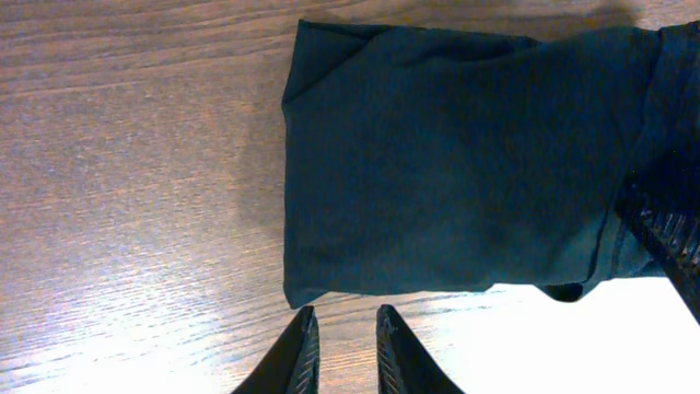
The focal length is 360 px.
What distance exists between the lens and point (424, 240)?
163mm

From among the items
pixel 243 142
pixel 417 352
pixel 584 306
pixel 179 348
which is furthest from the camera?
pixel 584 306

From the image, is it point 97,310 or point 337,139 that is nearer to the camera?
point 337,139

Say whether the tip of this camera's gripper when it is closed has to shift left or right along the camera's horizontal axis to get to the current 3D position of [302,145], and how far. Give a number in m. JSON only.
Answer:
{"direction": "left", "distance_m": 0.022}

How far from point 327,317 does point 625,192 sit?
0.573 ft

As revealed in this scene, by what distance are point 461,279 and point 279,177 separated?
10.8cm

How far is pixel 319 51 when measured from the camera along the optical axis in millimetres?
176

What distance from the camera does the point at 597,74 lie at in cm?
17.0

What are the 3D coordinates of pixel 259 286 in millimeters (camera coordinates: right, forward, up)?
(-54, 210, -52)

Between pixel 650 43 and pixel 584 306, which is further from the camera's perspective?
pixel 584 306

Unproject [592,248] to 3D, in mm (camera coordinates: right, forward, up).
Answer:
(122, 178, -26)

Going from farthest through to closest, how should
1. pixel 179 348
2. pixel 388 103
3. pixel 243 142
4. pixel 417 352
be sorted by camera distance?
1. pixel 179 348
2. pixel 243 142
3. pixel 388 103
4. pixel 417 352

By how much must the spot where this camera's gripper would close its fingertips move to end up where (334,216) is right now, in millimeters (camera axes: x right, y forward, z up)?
(-7, 68, 25)

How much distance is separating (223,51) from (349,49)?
0.06 m

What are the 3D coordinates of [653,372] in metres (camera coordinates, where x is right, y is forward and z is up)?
(0.221, 0.257, -0.128)

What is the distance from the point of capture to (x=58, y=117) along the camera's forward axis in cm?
17.7

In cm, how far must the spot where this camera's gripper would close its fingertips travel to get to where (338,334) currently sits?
13.8

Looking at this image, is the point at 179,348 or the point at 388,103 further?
the point at 179,348

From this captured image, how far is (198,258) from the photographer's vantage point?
0.20 m

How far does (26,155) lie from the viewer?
0.18 metres

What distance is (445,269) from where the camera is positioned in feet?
0.55

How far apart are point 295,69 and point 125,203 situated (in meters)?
0.12

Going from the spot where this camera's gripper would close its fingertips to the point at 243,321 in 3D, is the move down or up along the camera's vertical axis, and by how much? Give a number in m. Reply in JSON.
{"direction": "down", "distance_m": 0.041}

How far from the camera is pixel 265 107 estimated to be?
186 mm

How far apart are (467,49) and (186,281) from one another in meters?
0.20

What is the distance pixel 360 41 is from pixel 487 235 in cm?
11.3

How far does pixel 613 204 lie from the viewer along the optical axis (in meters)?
0.17
